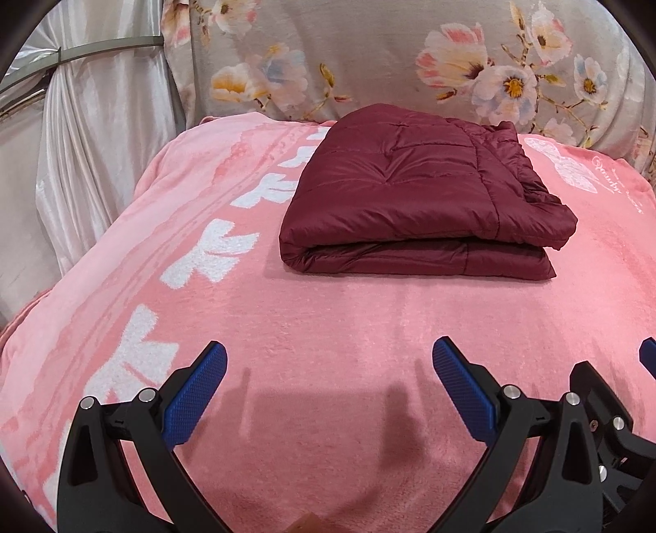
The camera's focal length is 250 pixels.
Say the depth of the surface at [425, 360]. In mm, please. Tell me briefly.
The surface at [425, 360] has a depth from the camera of 139 millimetres.

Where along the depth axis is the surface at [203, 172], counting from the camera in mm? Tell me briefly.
The surface at [203, 172] sits 451 millimetres from the camera.

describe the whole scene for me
A pink blanket with white bow shapes covers a bed-like surface, with a folded maroon quilted item on it. Behind it is floral fabric, with a shiny pale curtain at the left. Black gripper jaws with blue pads show at the bottom.

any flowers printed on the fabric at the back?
Yes, large pale blooms.

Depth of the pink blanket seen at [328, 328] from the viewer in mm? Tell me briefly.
The camera is separated from the pink blanket seen at [328, 328] by 168 millimetres.

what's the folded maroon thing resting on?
It's lying on top of the pink blanket with white bow shapes.

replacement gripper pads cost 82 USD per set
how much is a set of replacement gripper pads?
A set costs 82 USD.

